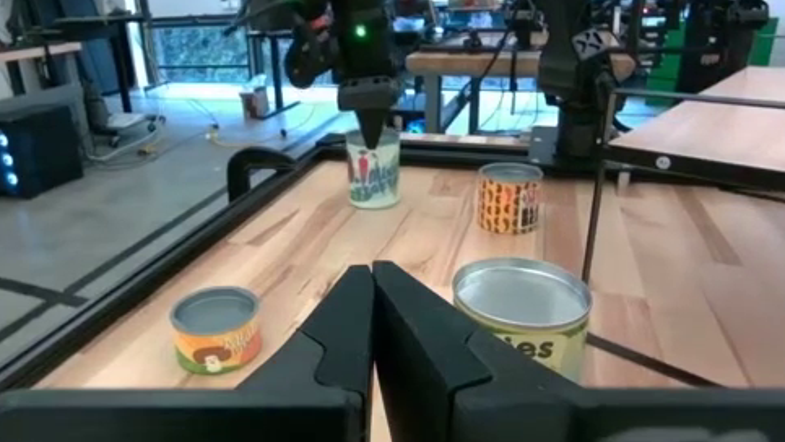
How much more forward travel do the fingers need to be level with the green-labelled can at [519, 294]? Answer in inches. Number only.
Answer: 5.4
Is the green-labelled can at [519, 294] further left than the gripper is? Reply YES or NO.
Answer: NO
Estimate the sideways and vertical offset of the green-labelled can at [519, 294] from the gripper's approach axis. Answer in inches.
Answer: right by 3.6; down by 3.3
